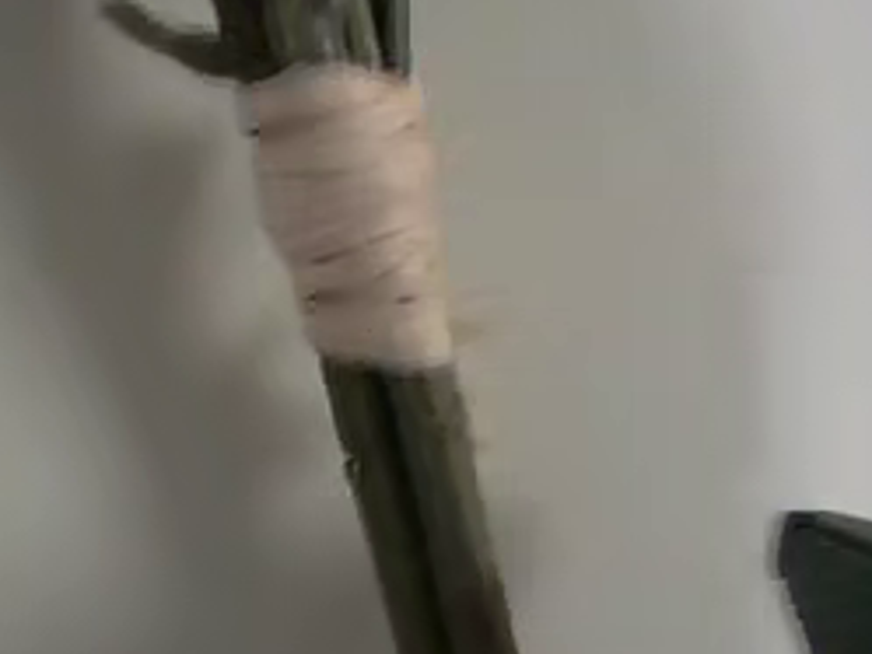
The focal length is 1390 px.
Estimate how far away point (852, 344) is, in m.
0.12
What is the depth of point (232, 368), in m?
0.12
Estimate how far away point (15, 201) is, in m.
0.12
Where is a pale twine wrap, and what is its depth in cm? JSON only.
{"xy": [348, 215], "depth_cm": 10.6}
